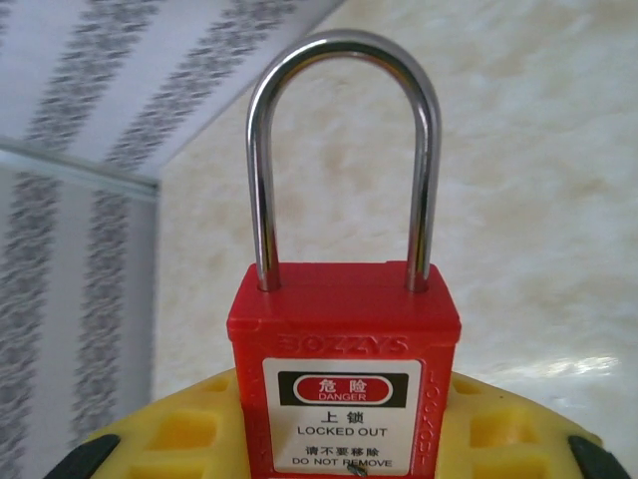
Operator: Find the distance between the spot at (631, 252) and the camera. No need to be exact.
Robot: 255 millimetres
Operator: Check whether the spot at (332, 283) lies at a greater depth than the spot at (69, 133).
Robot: no
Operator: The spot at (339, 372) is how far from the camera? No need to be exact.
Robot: 69 millimetres
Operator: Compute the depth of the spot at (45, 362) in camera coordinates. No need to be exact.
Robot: 674 millimetres
